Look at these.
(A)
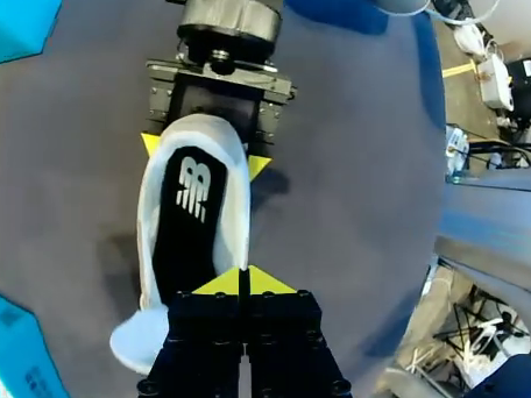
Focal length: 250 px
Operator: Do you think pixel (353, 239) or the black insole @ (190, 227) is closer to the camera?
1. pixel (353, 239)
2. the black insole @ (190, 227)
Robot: 2
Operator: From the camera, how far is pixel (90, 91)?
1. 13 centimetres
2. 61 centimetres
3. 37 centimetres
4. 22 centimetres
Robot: 4
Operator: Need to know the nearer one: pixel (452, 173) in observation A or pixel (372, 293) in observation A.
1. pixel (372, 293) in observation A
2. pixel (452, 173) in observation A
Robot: 1
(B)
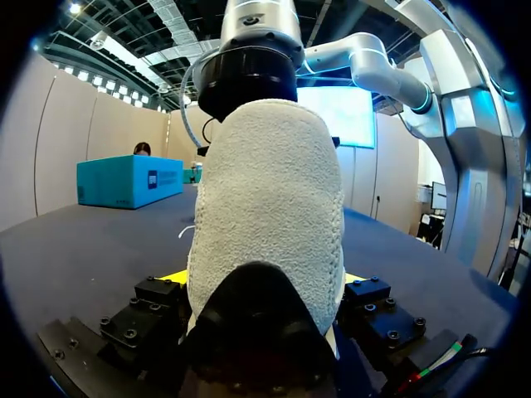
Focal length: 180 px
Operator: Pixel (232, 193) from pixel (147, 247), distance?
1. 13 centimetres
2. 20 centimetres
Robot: 2
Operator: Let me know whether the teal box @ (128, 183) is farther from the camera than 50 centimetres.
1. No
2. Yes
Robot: 1
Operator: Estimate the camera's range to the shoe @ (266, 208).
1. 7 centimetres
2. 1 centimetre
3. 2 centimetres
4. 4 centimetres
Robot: 1
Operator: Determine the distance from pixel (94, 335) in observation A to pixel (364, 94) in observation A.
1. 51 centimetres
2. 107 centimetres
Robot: 1
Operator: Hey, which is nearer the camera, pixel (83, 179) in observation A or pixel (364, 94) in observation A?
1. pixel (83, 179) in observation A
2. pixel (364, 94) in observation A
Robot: 1
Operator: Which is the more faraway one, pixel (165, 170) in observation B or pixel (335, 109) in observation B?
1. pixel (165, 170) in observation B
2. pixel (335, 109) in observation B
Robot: 2
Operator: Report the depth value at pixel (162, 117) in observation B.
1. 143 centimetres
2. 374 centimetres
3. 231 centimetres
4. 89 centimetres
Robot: 3
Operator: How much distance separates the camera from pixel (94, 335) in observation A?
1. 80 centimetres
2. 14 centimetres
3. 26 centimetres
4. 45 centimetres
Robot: 3
